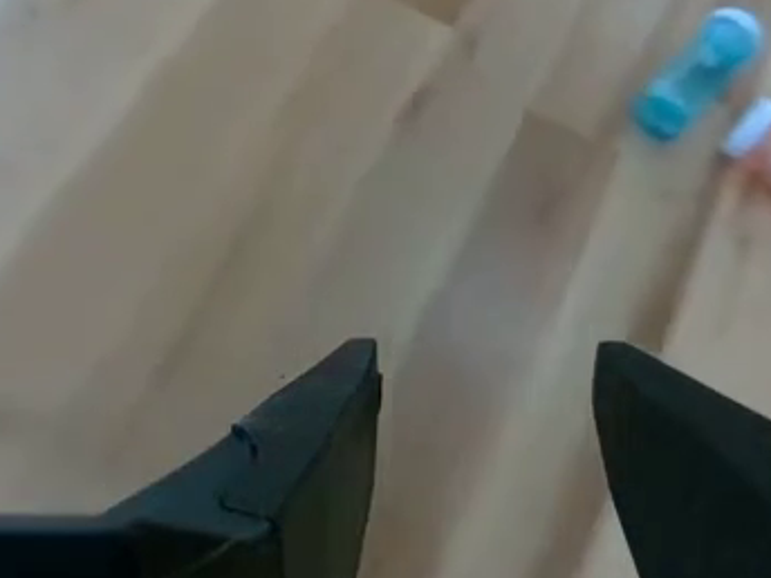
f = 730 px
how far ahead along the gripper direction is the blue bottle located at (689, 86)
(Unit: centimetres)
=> About 21.1 cm
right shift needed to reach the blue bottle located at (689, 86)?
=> Yes
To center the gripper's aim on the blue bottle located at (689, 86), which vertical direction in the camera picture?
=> Up
